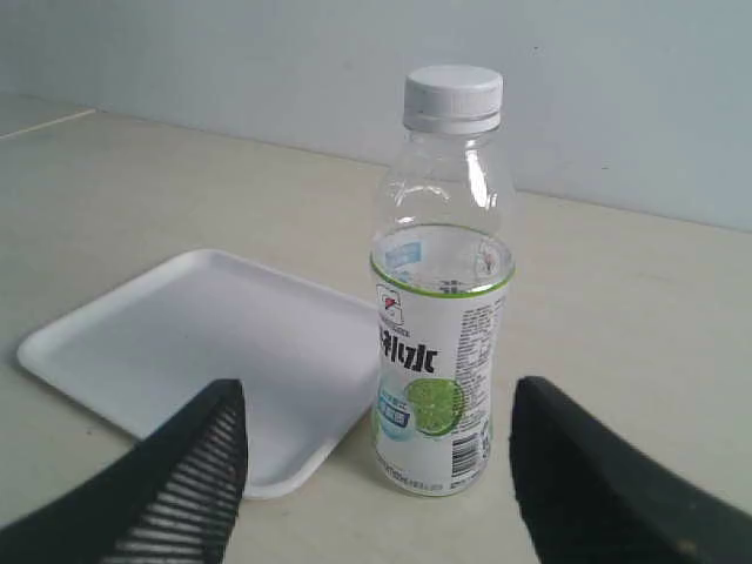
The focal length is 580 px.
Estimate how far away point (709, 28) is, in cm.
52.1
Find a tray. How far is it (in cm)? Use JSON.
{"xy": [176, 341], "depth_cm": 44.7}
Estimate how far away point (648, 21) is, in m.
0.540
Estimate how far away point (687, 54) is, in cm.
53.9
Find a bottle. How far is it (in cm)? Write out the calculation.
Position in the image: (440, 316)
Edges: (374, 281), (511, 279)
Size in the image = √((511 - 374)² + (281 - 279)²) = 137 px
True size ≈ 6.3 cm
Distance from the camera = focal length · true size / size in the image = 580 · 6.3 / 137 = 26.7 cm
